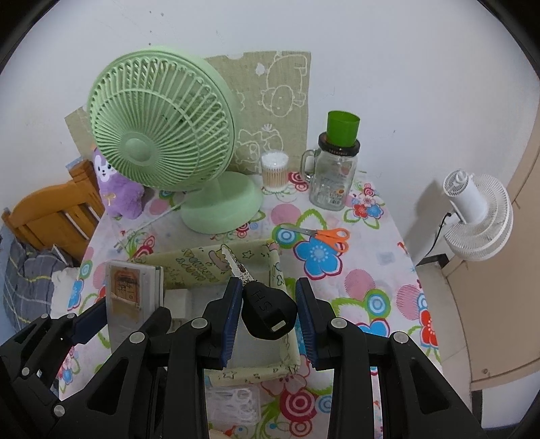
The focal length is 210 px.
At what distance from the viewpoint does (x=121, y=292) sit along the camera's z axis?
0.373ft

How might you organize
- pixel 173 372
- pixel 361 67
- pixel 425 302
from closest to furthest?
pixel 173 372
pixel 425 302
pixel 361 67

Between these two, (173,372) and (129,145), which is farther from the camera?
(129,145)

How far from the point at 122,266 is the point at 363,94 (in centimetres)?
49.2

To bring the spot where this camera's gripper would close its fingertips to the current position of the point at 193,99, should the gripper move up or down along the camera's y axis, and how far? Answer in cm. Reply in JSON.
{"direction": "up", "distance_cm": 16.2}

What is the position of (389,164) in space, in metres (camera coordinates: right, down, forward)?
(0.335, -0.185, 0.484)

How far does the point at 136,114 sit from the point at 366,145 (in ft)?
1.581

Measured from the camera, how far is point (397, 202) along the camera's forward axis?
23.60 inches

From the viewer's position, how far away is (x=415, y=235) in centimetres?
76.3

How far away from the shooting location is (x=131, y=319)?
0.109m

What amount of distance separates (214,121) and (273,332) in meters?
0.195

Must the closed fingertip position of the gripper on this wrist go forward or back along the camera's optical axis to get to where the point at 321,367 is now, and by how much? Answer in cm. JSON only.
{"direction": "back", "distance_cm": 6.5}

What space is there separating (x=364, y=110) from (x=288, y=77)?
0.606ft

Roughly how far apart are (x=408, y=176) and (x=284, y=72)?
0.465m

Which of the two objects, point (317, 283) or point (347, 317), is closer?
point (347, 317)

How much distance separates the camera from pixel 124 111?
0.486 ft

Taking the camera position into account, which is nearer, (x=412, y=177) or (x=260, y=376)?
(x=260, y=376)

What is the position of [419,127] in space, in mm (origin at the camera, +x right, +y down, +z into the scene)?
(391, -271, 384)

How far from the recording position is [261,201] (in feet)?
1.377

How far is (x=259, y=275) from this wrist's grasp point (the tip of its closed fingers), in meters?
0.141

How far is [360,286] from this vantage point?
0.978 feet

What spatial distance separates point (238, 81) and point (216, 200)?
241mm

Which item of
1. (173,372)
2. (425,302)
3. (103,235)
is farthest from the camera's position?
(103,235)

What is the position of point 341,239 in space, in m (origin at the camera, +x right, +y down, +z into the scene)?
(0.130, 0.015, 0.355)

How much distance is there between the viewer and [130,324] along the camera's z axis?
0.355 ft

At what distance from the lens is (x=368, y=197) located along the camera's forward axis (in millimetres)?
422

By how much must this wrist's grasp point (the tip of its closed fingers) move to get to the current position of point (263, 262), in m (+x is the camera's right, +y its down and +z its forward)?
(-0.008, 0.004, 0.136)
